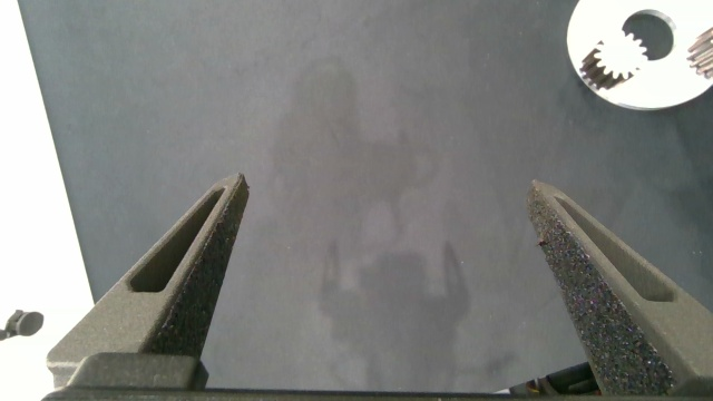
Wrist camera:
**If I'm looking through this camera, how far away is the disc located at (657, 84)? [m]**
0.334 m

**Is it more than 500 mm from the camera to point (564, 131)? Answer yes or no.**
No

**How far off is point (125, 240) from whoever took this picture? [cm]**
36.1 cm

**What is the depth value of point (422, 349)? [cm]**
33.0 cm

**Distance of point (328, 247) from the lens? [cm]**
34.7 cm

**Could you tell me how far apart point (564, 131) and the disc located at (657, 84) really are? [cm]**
9.5 cm

